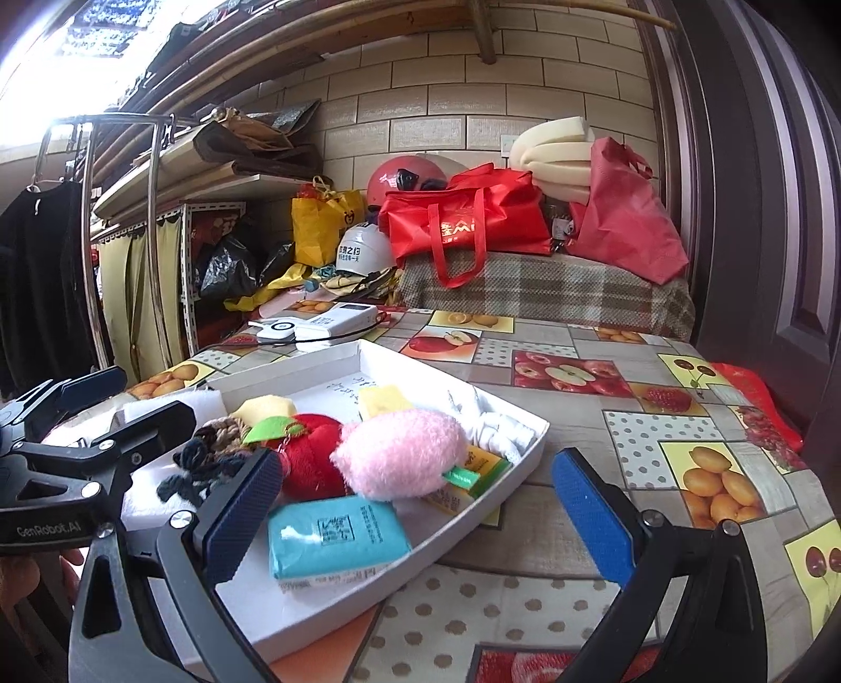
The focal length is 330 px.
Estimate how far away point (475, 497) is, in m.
0.179
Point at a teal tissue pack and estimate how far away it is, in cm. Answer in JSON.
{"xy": [346, 539], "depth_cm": 14.5}
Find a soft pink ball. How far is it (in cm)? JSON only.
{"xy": [389, 456], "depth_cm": 16.0}
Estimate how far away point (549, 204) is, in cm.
77.3
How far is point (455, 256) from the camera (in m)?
0.715
